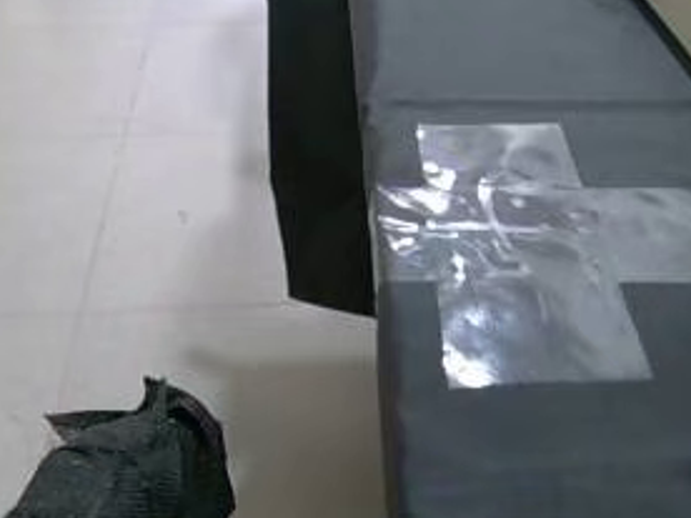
> the depth at point <421, 339>? Answer in mm. Number only.
271
> Where along the depth axis is point <559, 226>, counting from the camera? Answer in mm. Number only.
319
> the depth at point <682, 366>? Answer in mm. Number only.
258
> Which is at less depth: point <657, 141> or point <604, 261>?
point <604, 261>
